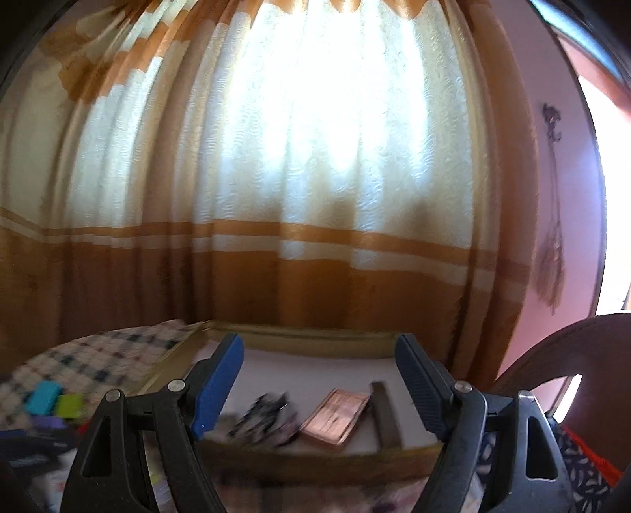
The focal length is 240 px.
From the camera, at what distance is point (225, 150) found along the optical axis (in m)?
0.439

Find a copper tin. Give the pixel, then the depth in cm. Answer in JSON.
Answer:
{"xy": [335, 414], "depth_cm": 20.1}

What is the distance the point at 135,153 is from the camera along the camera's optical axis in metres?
0.492

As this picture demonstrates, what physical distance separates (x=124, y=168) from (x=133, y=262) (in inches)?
12.58

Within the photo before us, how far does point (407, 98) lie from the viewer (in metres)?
0.387

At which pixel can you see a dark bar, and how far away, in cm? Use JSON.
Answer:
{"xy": [385, 410], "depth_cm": 19.3}

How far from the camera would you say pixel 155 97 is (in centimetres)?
45.6

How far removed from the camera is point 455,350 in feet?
1.282

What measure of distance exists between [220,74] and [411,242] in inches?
24.32

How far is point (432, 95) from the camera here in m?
0.378

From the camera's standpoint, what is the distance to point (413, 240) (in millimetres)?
475

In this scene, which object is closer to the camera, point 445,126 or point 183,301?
point 445,126

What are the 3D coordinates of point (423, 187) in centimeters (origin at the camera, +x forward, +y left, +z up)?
(45.2, -22.0, 17.6)

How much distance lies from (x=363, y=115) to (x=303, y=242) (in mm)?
270

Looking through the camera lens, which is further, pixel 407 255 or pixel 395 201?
pixel 407 255

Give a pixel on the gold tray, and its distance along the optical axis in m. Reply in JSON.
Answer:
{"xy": [316, 458], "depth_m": 0.132}

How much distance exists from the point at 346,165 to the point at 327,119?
104 mm

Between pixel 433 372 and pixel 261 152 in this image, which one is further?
pixel 261 152

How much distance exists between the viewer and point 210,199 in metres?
0.488

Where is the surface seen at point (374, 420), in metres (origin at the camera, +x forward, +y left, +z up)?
(0.208, -0.056, -0.149)
